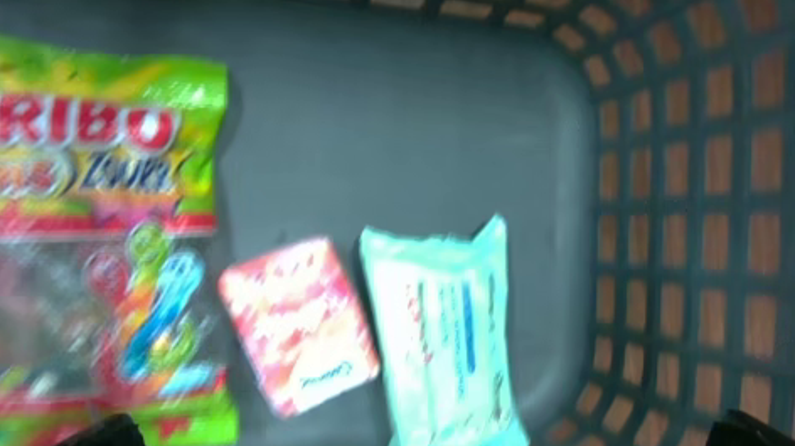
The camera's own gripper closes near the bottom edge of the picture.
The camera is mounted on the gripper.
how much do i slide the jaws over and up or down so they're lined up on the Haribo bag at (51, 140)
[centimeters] left: 15.3 cm, then up: 1.5 cm
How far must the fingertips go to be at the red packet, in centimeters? 17.1 cm
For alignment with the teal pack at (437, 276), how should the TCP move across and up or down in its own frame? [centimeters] right: 0.4 cm, then down: 6.1 cm
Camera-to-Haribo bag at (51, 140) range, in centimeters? 22.0 cm
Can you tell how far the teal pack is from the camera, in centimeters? 27.6 cm
